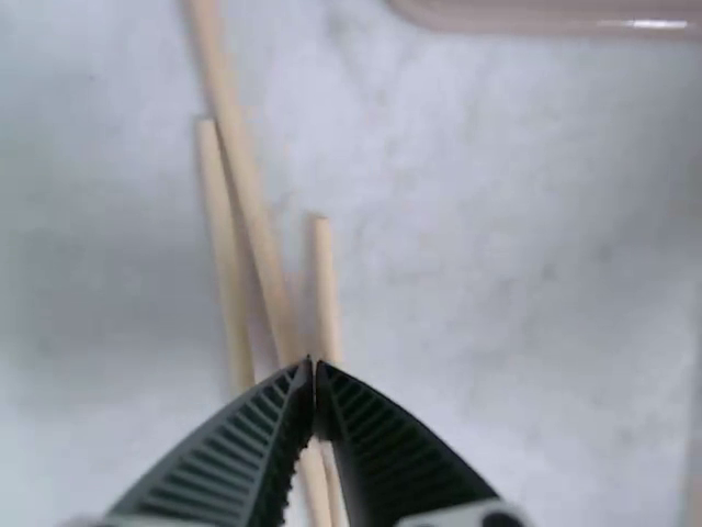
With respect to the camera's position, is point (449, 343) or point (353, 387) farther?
point (449, 343)

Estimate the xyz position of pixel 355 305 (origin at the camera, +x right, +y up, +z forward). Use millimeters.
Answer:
(1, -12, 146)

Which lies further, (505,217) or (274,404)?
(505,217)

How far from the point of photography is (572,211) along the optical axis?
0.14 m

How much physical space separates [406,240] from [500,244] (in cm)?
2.6

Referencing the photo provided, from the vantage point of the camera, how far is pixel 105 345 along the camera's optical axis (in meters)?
0.15

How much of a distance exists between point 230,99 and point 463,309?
0.283 feet

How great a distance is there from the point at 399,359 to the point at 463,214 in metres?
0.05

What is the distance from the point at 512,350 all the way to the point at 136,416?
119 millimetres

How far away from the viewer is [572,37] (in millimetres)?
122

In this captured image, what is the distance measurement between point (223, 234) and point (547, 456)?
12.3cm

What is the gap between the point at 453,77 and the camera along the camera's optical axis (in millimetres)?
126

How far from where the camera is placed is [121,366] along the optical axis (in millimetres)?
152

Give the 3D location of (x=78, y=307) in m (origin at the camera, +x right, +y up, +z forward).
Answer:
(-0.080, -0.013, 0.146)

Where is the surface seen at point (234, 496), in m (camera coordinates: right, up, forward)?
(-0.019, -0.039, 0.083)

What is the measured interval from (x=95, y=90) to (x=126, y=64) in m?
0.01

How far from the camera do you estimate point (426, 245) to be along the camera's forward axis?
139 mm

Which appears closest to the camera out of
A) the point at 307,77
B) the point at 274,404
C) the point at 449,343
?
the point at 274,404

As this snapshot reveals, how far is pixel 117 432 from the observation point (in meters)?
0.16

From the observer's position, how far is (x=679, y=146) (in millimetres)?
129

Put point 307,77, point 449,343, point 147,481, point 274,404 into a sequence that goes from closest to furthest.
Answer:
point 147,481, point 274,404, point 307,77, point 449,343

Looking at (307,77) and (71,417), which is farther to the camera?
(71,417)

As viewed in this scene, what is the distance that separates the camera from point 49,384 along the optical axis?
0.507 feet
